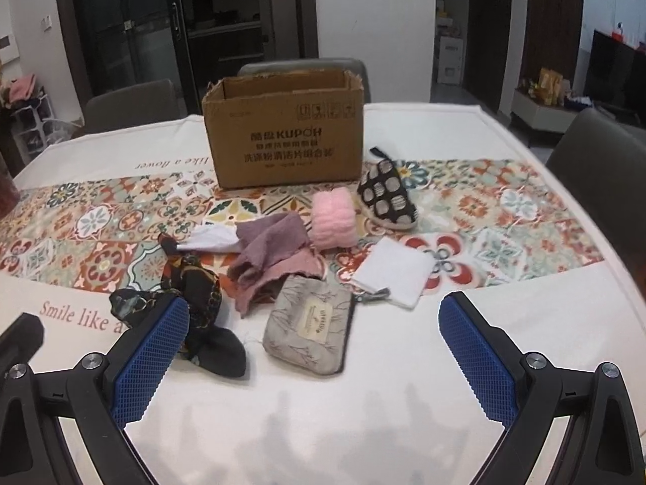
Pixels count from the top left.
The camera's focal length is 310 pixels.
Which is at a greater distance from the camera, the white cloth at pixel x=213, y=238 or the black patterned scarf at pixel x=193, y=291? The white cloth
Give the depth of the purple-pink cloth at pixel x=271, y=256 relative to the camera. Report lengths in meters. 0.345m
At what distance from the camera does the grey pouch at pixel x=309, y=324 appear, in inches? 11.1in
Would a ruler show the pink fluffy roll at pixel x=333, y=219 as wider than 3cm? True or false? True
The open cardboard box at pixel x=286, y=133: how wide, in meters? 0.230m
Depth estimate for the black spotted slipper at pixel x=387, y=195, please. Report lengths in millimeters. 395mm
